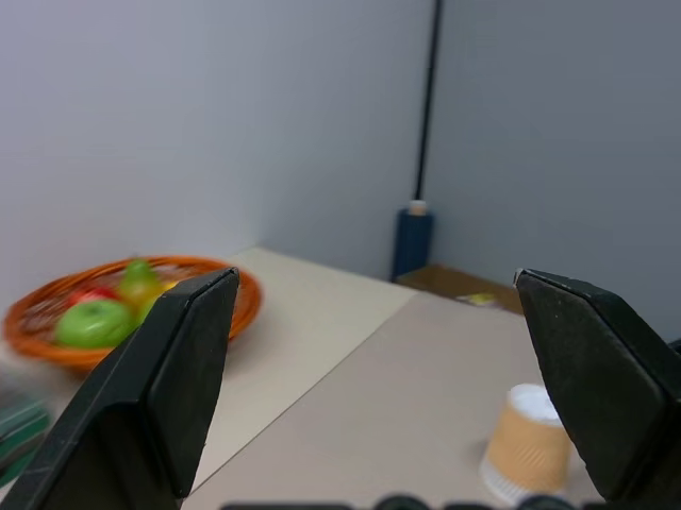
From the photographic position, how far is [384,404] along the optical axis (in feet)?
1.505

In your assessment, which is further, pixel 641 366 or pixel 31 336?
pixel 31 336

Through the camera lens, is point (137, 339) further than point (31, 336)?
No

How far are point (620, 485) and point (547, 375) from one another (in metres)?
0.025

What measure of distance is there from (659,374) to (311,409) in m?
0.415

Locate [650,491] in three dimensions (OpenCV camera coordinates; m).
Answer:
(0.046, 0.035, 0.062)

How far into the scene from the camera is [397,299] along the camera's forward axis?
0.735 metres

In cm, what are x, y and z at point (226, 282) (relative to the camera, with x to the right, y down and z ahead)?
(-2.5, 0.6, 9.2)

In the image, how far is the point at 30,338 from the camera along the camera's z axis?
0.427m

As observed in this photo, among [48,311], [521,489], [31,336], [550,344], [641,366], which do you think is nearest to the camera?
[641,366]

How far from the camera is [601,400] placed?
71mm

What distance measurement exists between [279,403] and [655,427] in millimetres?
426

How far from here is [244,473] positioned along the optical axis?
1.167 feet

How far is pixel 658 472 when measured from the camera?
2.42 inches

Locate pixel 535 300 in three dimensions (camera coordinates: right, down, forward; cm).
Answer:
(4.3, 1.0, 9.2)

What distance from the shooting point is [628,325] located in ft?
0.228

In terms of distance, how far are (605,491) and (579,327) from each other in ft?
0.091

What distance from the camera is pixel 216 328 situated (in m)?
0.087

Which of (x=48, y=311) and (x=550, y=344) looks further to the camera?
(x=48, y=311)

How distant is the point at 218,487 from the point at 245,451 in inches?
1.69

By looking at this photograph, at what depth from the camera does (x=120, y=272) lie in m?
0.571

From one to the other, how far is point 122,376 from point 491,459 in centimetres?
37.0

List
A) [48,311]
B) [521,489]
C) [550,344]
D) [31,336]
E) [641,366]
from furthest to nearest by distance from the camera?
[48,311] > [31,336] > [521,489] > [550,344] > [641,366]
